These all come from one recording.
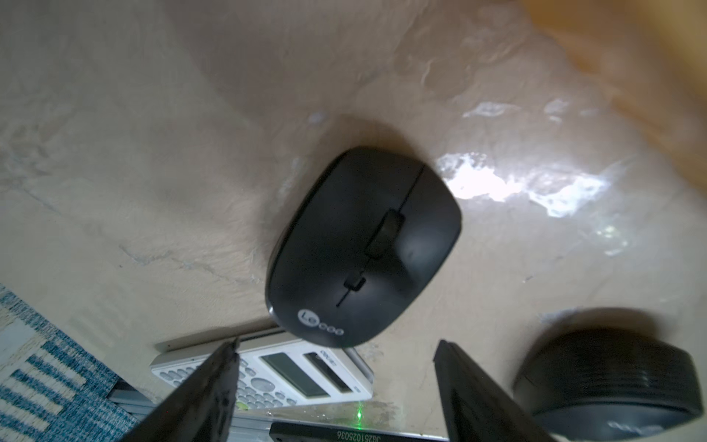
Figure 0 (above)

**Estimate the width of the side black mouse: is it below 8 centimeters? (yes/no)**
Yes.

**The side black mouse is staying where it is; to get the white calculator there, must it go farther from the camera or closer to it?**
closer

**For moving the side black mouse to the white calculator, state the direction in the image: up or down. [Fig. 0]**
down

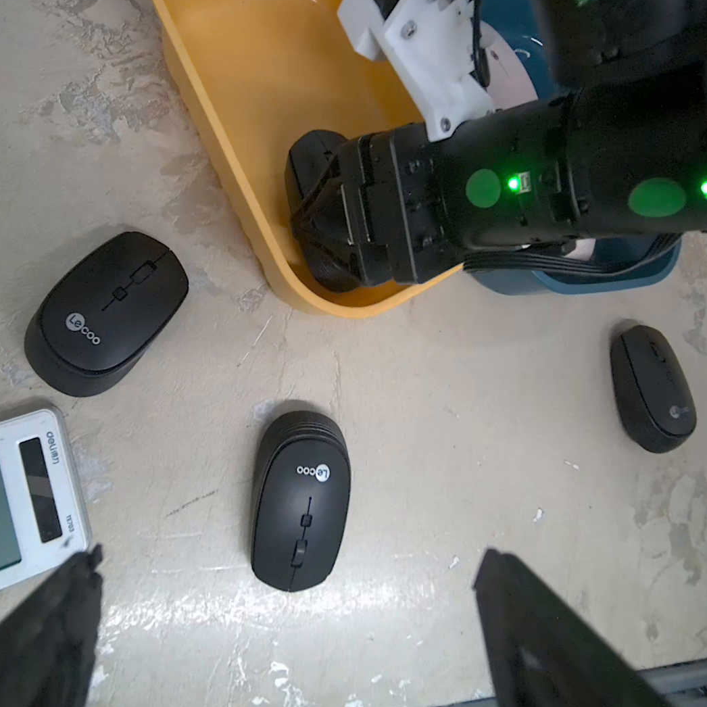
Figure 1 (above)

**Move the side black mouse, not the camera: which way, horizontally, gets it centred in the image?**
left

